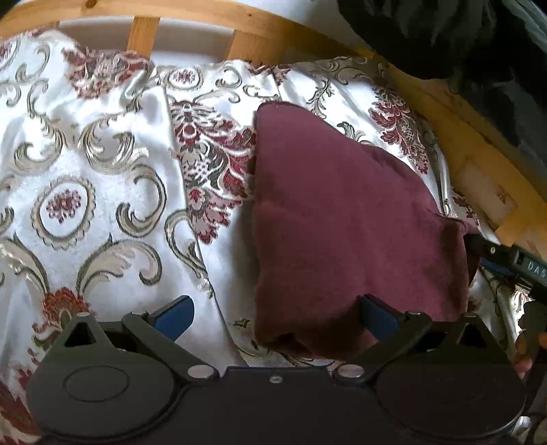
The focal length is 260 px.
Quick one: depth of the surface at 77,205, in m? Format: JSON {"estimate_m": 0.169}
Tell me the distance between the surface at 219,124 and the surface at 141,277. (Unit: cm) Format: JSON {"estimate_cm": 19.1}
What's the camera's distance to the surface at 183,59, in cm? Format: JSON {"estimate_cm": 37.5}
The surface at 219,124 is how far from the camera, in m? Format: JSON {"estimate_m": 0.270}
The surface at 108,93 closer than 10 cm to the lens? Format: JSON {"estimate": false}
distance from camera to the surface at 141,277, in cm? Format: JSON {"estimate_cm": 17.2}
